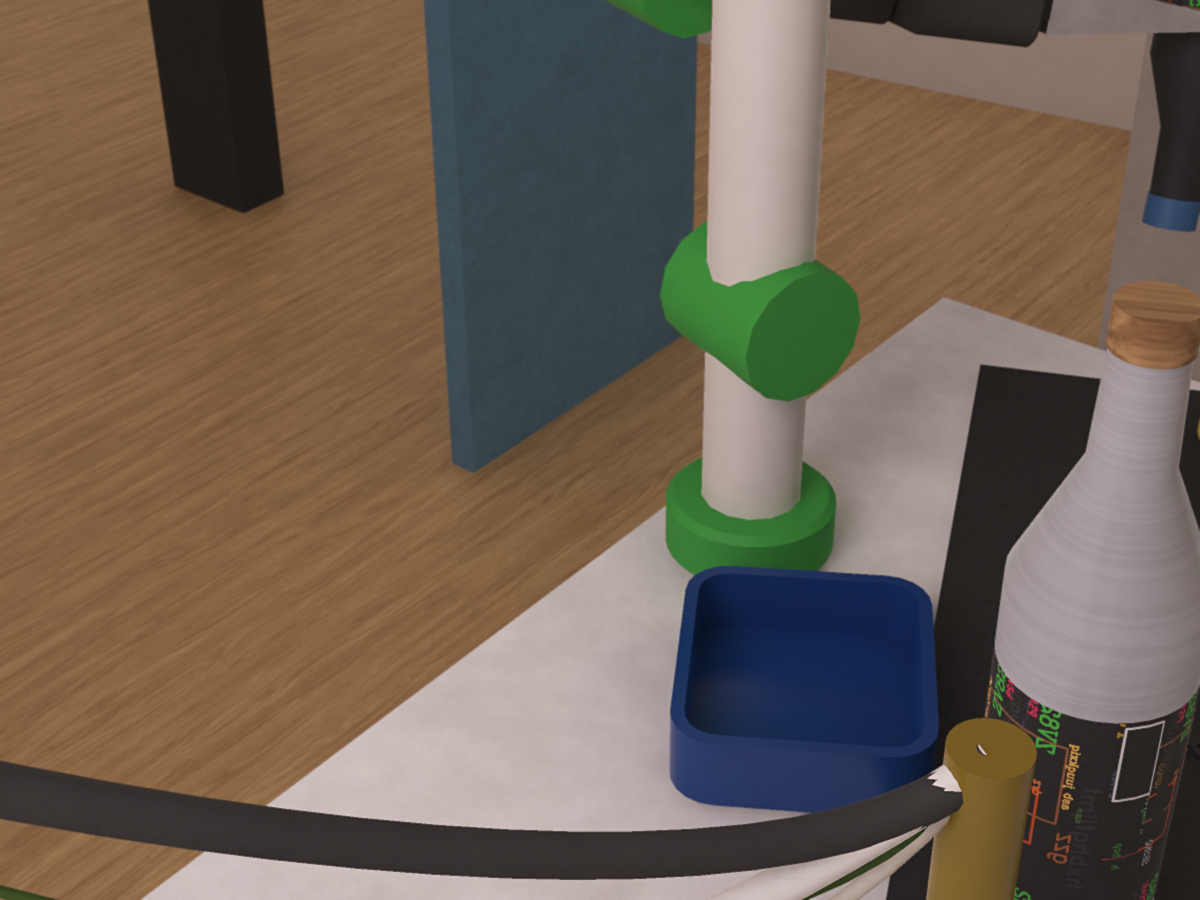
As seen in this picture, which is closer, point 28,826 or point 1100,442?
point 1100,442

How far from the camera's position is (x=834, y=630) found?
0.950 meters

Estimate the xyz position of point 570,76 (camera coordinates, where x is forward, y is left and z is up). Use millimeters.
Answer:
(2600, 41, 519)

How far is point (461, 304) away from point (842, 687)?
173.3 centimetres

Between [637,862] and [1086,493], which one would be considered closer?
[637,862]

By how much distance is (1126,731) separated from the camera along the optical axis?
0.675m

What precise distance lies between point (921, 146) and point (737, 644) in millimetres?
2905

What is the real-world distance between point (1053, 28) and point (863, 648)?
0.332m

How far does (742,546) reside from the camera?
0.971 metres

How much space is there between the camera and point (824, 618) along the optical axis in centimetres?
94.6

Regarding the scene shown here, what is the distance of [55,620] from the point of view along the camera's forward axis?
2463mm

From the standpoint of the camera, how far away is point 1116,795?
0.692 meters

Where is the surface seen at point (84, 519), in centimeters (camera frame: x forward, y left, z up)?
(265.6, 73.1, -9.9)

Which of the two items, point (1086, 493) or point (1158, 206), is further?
point (1158, 206)

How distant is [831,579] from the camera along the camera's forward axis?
3.060ft

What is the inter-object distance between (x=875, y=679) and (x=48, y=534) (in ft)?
6.340

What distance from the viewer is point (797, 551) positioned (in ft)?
3.213
